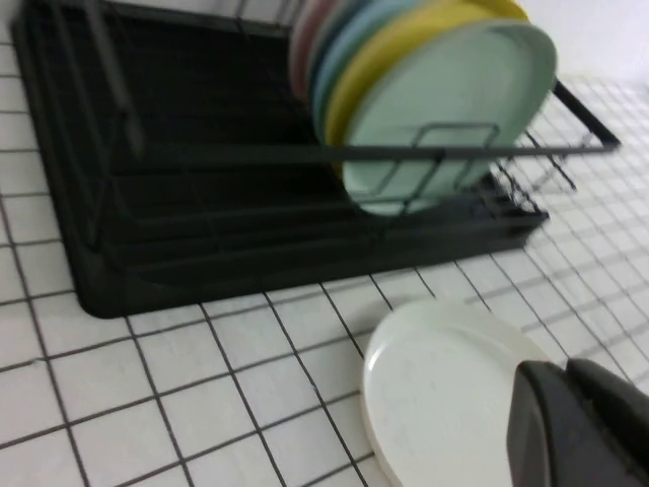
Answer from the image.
**Question:** Judging by depth only, is pixel (247, 96) nearer to the viewer than pixel (69, 194)?
A. No
B. Yes
**Answer:** A.

**Question:** Pixel (354, 309) is how far from the camera?
A. 17.6 inches
B. 8.3 inches
**Answer:** A.

**Question:** Is pixel (226, 107) nearer the camera than pixel (365, 155), or is it the reverse?
A. pixel (365, 155)
B. pixel (226, 107)
**Answer:** A.

